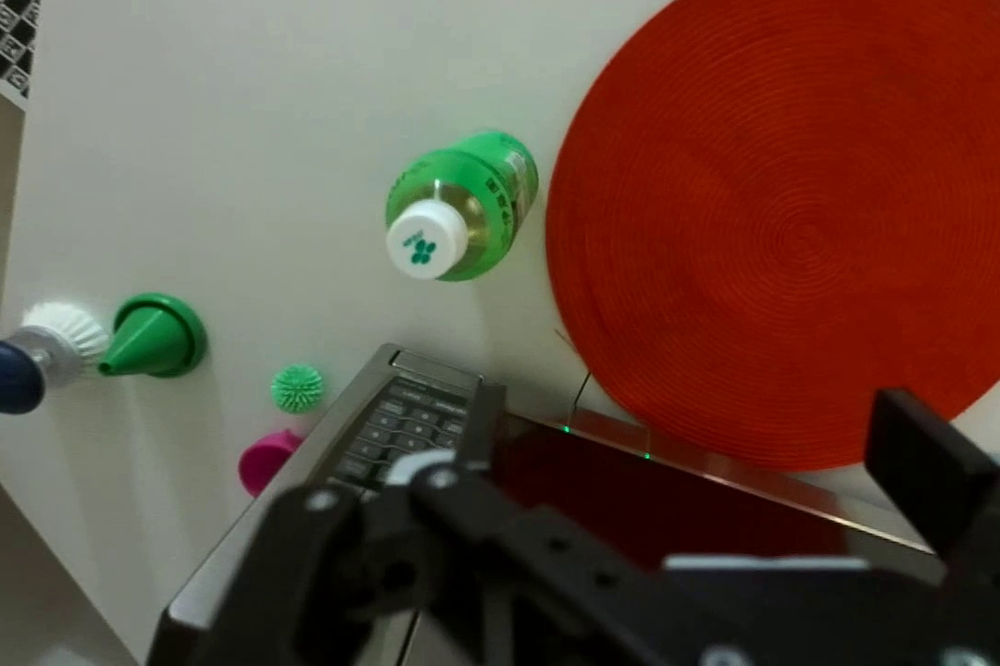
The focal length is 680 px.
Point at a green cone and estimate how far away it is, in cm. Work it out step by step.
Pixel: (157, 339)
Opposite edges: (151, 376), (153, 293)
Apparent size = √((153 - 151)² + (376 - 293)²) = 83 px
Physical size ≈ 6.2 cm
Distance = focal length · physical size / apparent size = 680 · 6.2 / 83 = 50.8 cm
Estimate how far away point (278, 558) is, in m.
0.094
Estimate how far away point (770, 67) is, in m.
0.444
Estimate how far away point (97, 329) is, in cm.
52.2
